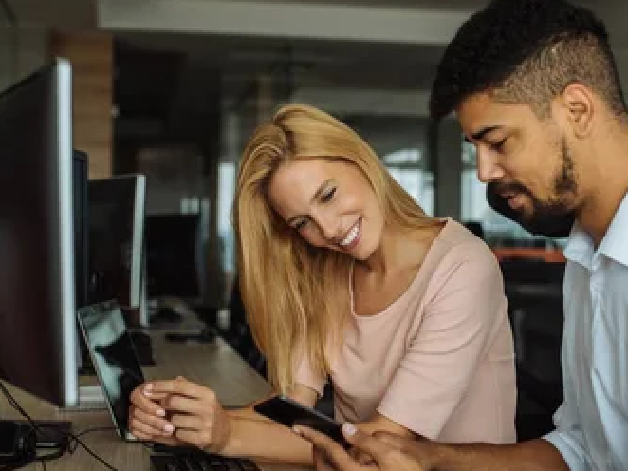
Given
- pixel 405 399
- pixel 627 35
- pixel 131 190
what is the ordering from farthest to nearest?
pixel 627 35 → pixel 131 190 → pixel 405 399

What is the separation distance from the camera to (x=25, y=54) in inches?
311

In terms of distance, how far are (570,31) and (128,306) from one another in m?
1.77

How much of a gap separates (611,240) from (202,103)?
8.30m

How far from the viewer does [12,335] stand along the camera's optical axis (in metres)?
1.16

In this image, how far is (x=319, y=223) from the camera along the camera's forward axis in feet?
6.20

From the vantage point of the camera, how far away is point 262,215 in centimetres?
208

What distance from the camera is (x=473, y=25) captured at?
53.8 inches

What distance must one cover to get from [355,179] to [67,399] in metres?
0.97

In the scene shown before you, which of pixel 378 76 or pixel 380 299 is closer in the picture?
pixel 380 299

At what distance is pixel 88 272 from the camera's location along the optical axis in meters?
2.45

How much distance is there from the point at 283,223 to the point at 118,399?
632 mm

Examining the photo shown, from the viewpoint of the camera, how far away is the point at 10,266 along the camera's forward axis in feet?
3.72

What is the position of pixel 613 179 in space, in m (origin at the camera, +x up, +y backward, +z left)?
(0.08, -1.33, -0.41)

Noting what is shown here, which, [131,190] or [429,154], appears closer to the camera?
[131,190]

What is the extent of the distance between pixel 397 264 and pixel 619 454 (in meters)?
0.68

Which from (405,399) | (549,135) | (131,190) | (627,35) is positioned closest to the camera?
(549,135)

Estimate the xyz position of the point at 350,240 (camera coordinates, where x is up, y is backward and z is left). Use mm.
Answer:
(-9, -1897, -71)

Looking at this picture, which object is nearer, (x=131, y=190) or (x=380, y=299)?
(x=380, y=299)

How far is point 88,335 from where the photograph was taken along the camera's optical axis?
1.51 metres

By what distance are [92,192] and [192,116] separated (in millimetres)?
6538

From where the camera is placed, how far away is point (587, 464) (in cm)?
154

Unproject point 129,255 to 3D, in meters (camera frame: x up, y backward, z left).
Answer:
(-0.06, -2.86, 0.54)
